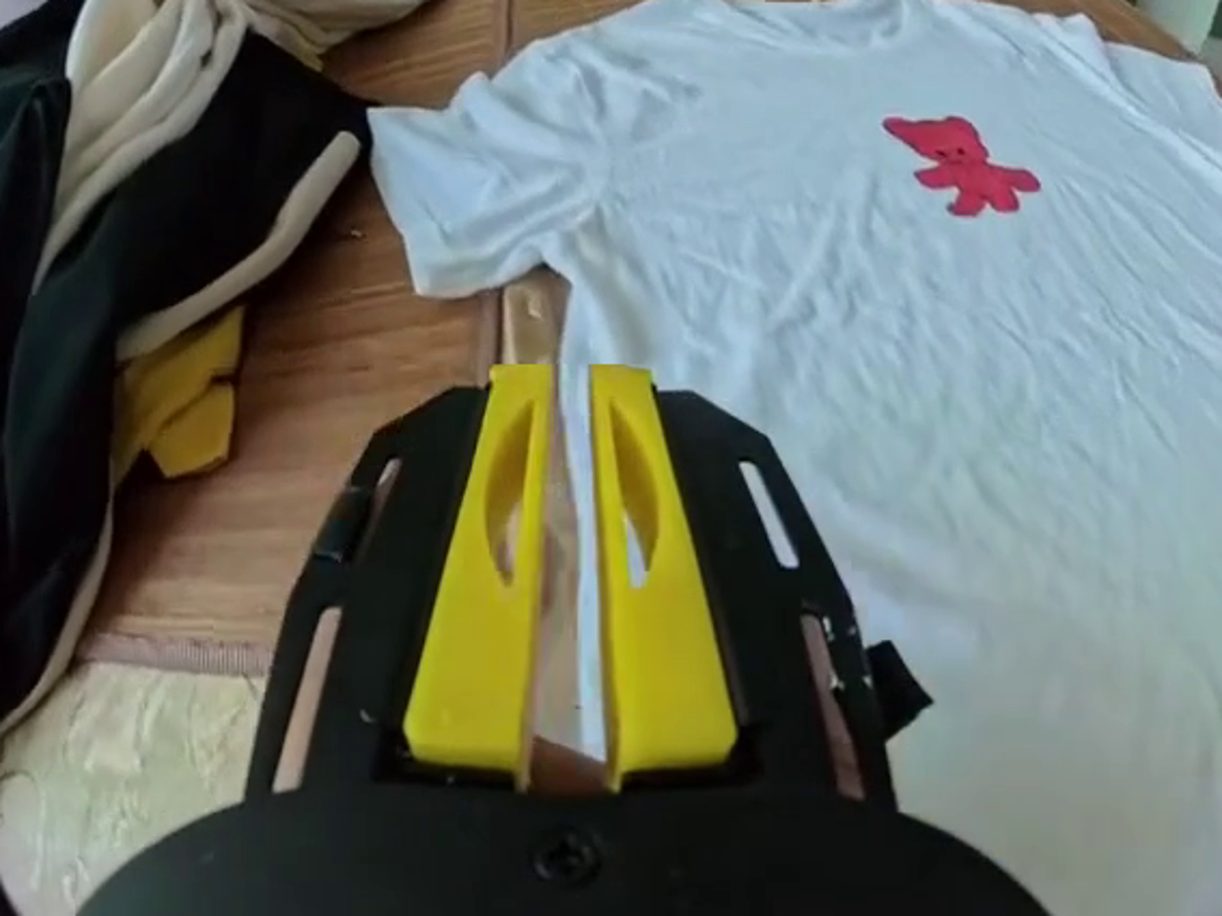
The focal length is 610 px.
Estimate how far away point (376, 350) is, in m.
0.361
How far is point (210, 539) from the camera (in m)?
0.301
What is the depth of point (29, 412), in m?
0.269
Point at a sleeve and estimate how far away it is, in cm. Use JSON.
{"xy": [483, 188], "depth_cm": 41.4}
